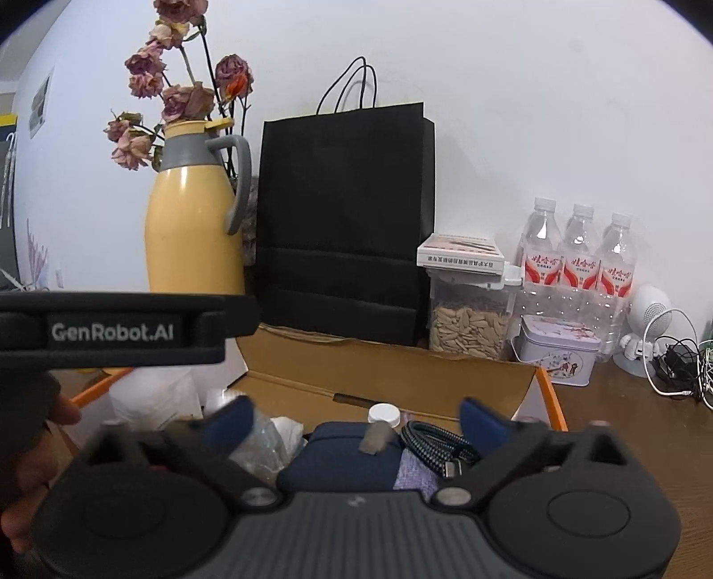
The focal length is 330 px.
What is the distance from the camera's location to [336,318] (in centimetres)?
46.2

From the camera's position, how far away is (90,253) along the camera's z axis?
34.25 inches

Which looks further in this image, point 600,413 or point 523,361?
point 523,361

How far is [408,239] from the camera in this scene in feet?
1.28

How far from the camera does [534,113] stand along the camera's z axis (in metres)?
0.37

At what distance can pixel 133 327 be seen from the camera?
8.6 cm

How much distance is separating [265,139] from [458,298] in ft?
1.18

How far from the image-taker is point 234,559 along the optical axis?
3.8 cm

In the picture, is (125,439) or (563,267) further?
(563,267)

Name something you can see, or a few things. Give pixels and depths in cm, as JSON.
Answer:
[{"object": "black bag", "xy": [347, 223], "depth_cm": 42.0}, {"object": "navy pouch", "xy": [343, 459], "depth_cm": 15.9}, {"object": "cardboard box", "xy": [387, 383], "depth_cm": 30.9}]

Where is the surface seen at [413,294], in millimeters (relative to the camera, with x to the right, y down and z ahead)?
(69, -34, 410)

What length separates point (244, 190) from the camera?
1.152 ft

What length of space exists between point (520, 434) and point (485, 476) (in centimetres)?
2.5

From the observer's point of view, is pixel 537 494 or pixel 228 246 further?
pixel 228 246

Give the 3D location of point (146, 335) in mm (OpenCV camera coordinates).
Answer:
(-67, 5, 90)

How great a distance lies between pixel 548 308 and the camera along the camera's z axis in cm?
41.4

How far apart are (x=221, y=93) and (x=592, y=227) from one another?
1.830 ft

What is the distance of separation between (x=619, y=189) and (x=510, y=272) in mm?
267
